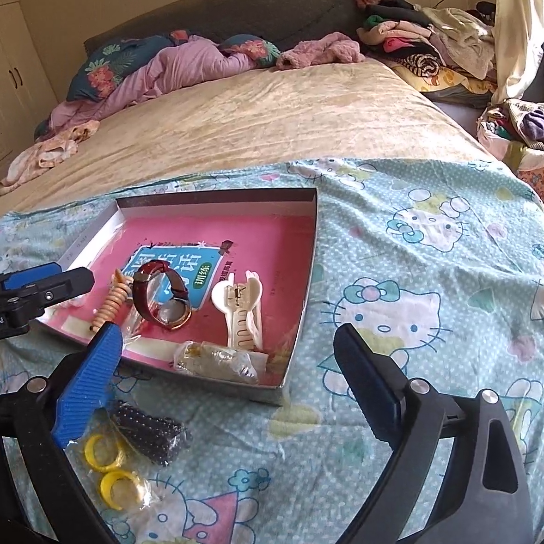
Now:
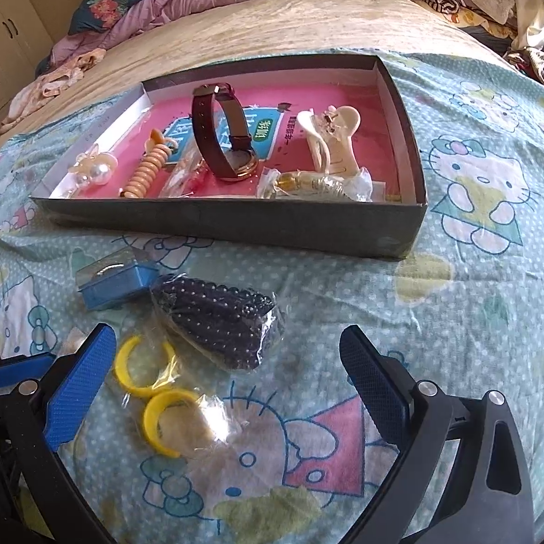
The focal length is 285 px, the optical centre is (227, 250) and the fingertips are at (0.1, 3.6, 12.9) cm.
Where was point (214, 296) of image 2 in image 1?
[143, 422]
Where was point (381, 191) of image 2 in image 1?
[262, 362]
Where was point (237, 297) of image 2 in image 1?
[157, 424]
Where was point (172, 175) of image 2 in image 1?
[131, 312]
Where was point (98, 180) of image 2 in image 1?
[75, 303]
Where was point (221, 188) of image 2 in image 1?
[161, 333]
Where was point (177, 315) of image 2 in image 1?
[121, 429]
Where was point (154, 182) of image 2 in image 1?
[116, 316]
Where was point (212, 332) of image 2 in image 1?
[142, 442]
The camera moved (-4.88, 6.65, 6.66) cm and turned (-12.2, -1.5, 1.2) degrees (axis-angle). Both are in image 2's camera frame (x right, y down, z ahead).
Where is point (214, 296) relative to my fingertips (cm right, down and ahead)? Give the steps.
Match in image 1: (143, 422)
Lens distortion: too large to triangulate
Depth by eye ≈ 13.4 cm
Right of the camera = (x - centre x) × depth / focal length = (214 - 227) × 13.4 / 285 = -0.6 cm
Down from the camera = (y - centre y) × depth / focal length = (296 - 250) × 13.4 / 285 = 2.2 cm
From the fingertips = (right, down, depth) - fingertips = (-0.6, 2.2, 13.4) - (0.1, 3.6, 12.9) = (-0.7, -1.4, 0.5) cm
Between the fingers? maybe
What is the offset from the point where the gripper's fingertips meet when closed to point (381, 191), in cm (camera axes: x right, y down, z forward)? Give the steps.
Match in image 1: (262, 362)
Lens distortion: too large to triangulate
Depth by eye ≈ 12.9 cm
Right of the camera ≈ 7.9 cm
Down from the camera ≈ -3.0 cm
From the fingertips = (right, down, depth) - fingertips = (7.9, -3.0, 12.9) - (0.1, 3.6, 12.9) = (7.8, -6.6, 0.0) cm
Between the fingers? no
